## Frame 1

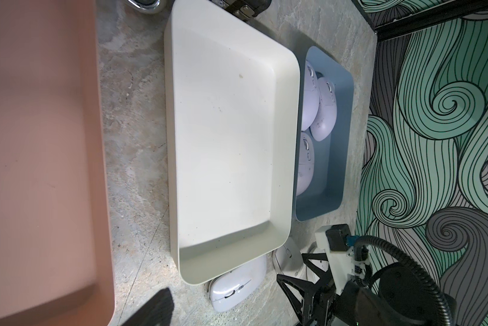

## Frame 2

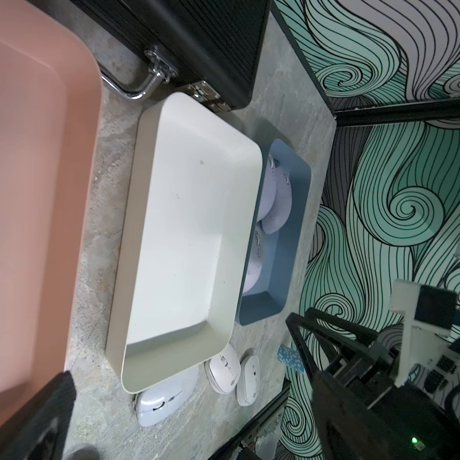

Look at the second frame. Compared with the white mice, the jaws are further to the right in the image.
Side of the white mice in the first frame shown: right.
